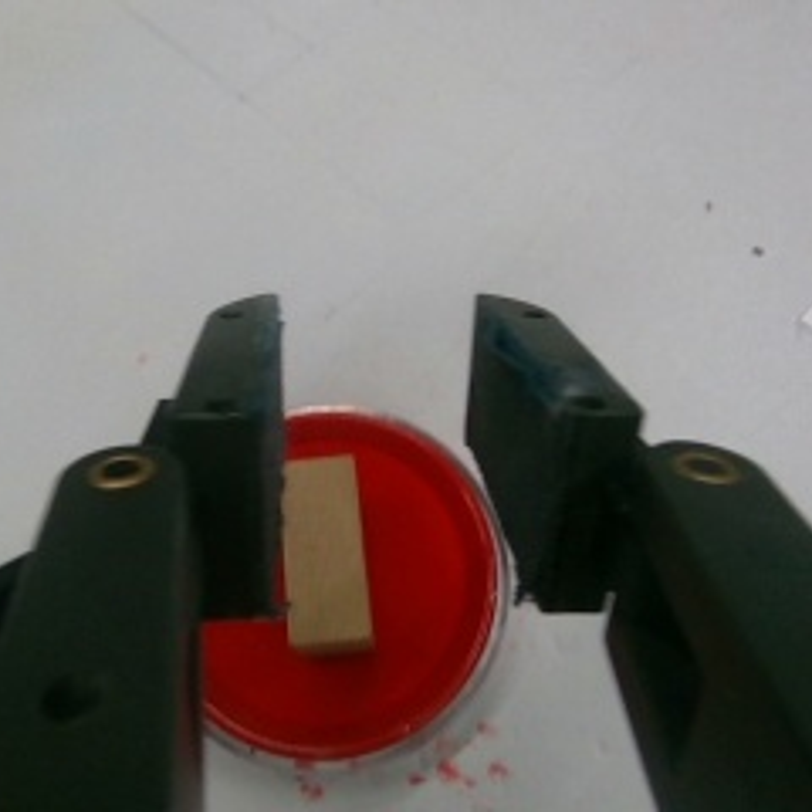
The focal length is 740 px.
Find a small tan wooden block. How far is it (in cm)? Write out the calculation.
Pixel: (326, 570)
Edges: (313, 462), (332, 650)
Span in pixels = √((332 − 313)² + (650 − 462)²) = 189 px
True span ≈ 3.6 cm
Distance = focal length × true span / span in pixels = 740 × 3.6 / 189 = 14.1 cm
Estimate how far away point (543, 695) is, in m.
0.16
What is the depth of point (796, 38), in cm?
22.3
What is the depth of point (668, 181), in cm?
20.8
